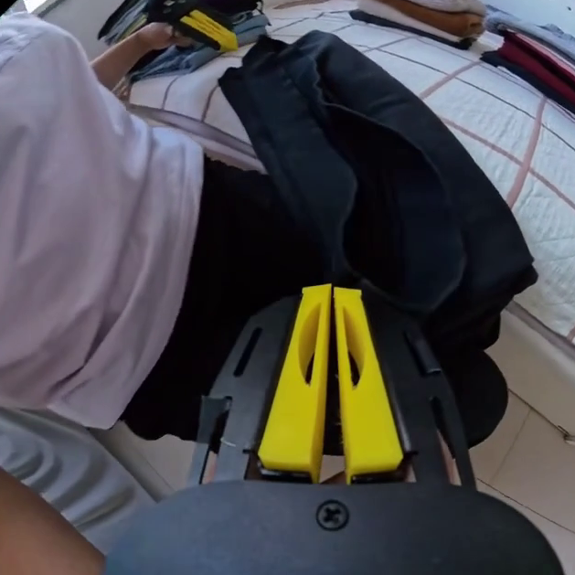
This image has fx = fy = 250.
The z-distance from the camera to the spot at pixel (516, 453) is 18.3 inches.
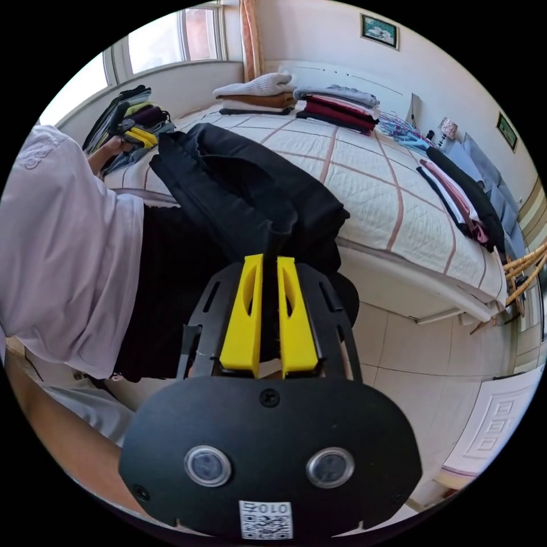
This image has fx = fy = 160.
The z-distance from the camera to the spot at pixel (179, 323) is 8.2 inches.
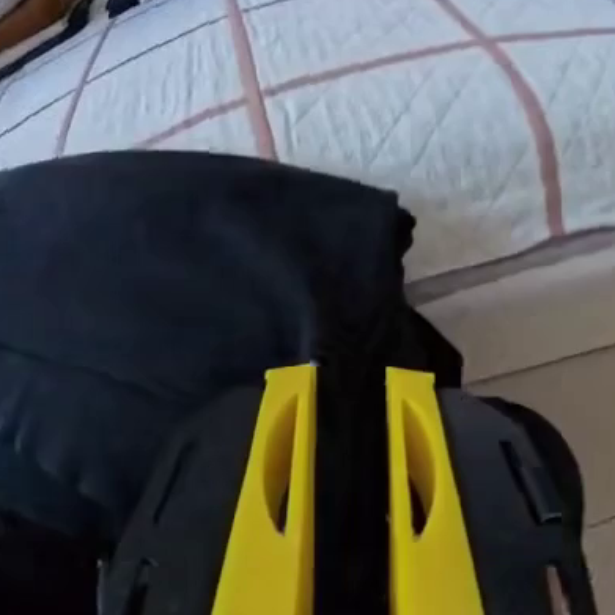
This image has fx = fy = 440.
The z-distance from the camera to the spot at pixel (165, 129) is 12.8 inches.
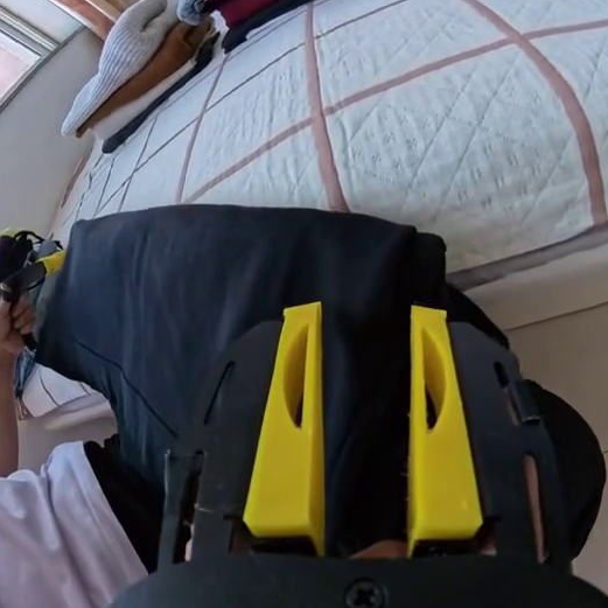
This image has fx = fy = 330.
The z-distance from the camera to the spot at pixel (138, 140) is 24.0 inches.
